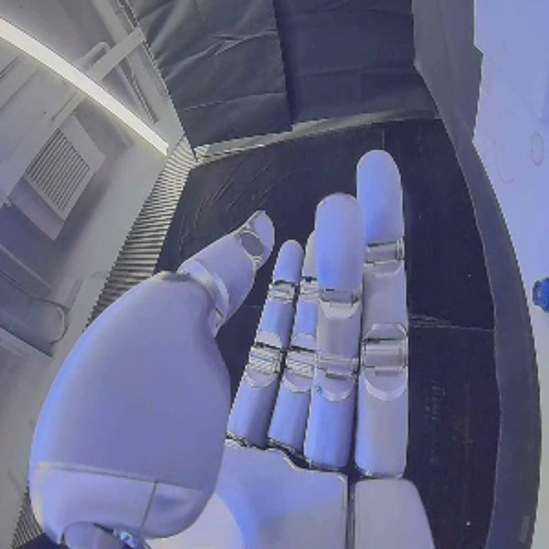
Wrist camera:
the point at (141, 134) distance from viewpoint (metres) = 1.464
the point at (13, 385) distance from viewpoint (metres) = 0.817
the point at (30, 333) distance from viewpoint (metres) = 0.957
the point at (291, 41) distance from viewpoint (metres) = 0.950
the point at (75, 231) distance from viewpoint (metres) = 1.294
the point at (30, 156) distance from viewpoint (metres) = 0.948
